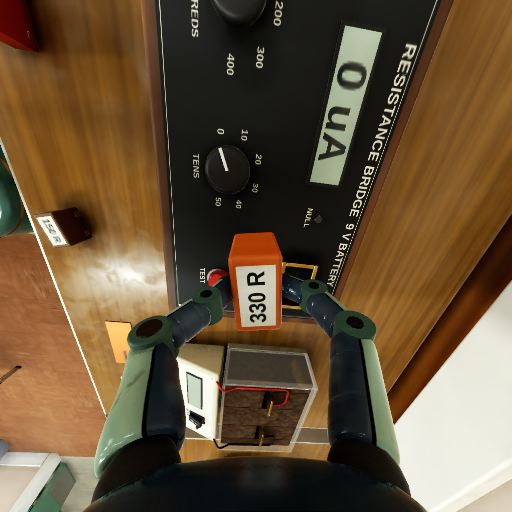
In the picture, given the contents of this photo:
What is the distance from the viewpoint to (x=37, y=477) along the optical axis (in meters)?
1.883

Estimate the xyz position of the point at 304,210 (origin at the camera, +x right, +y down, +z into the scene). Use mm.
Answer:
(43, -40, 163)

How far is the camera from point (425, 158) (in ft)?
0.691

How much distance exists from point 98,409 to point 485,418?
2.593 meters

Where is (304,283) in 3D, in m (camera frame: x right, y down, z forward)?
(0.021, 0.012, 0.079)

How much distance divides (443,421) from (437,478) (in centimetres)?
8.1

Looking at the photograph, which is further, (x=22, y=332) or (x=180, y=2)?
(x=22, y=332)

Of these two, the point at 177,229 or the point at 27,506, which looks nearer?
the point at 177,229

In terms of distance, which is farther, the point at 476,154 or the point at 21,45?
the point at 476,154

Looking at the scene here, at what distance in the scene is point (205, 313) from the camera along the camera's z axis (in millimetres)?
69

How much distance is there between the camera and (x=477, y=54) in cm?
17.5

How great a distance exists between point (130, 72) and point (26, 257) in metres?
1.513

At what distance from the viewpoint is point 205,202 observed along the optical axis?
0.158 metres

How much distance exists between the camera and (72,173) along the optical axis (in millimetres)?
210

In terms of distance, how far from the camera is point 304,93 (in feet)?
0.423

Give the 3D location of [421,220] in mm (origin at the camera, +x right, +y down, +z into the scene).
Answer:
(215, -46, 241)

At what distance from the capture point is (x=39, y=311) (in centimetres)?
123.4

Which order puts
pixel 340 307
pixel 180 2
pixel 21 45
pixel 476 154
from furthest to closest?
pixel 476 154
pixel 21 45
pixel 180 2
pixel 340 307

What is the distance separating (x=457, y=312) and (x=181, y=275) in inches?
16.94

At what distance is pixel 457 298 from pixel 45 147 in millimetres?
601

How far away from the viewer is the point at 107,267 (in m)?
0.261

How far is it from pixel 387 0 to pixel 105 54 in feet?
0.744

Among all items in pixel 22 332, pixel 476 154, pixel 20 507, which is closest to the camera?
pixel 476 154
